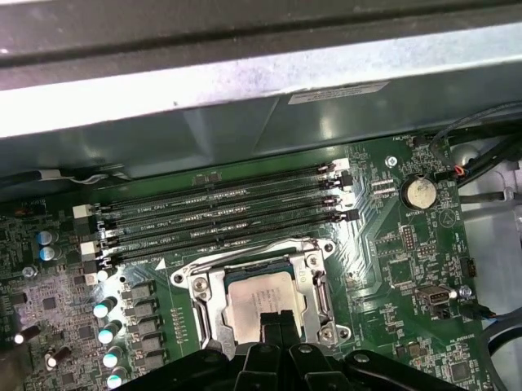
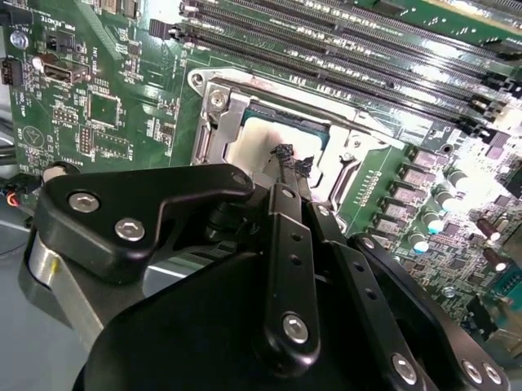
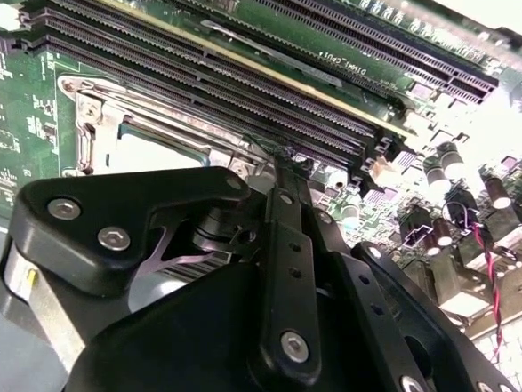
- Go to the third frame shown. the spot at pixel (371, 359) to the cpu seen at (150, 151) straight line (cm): 12.4
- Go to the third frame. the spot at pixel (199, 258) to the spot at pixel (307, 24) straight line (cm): 7.9
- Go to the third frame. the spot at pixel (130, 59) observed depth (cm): 13.6
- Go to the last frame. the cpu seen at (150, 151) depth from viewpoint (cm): 15.7
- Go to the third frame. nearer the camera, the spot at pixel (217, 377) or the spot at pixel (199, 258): spot at pixel (217, 377)
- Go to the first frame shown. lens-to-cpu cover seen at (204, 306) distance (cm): 19.2
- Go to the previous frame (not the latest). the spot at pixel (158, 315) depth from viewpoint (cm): 6.1
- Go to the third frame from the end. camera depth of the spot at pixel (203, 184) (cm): 19.5
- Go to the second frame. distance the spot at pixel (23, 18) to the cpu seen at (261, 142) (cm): 12.5
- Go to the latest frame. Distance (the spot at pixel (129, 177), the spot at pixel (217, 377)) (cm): 5.6
